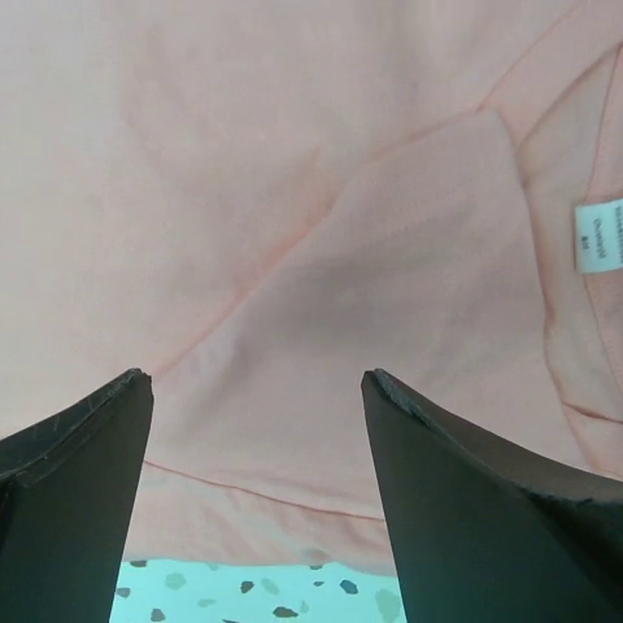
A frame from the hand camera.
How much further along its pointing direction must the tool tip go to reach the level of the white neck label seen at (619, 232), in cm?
roughly 6.2 cm
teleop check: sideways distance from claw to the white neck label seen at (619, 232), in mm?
right 134 mm
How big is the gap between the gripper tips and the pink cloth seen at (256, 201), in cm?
roughly 9.3 cm
